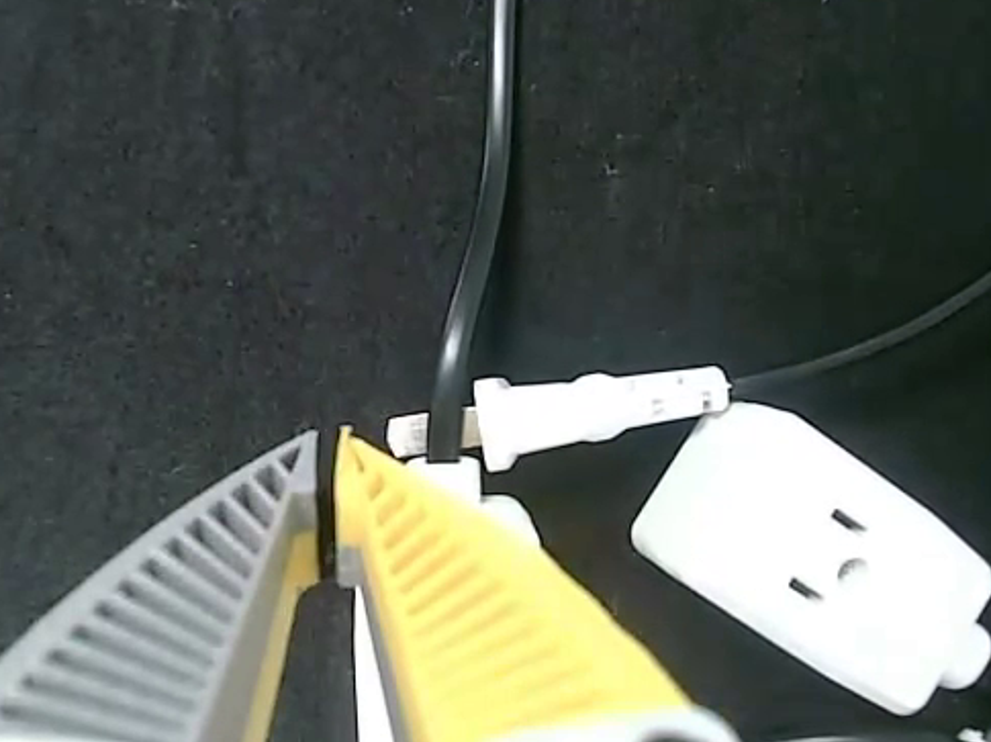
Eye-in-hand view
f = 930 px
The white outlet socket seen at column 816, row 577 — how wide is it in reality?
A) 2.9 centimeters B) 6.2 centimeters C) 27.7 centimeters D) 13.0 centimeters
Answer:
A
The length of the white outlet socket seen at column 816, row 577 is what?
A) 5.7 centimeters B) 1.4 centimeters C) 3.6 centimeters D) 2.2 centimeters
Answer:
A
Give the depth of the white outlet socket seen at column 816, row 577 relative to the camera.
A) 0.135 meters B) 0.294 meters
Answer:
A
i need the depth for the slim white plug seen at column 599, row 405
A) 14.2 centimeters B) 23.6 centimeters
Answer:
A
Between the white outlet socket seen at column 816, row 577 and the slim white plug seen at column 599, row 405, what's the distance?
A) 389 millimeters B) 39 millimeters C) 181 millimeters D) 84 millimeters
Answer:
B
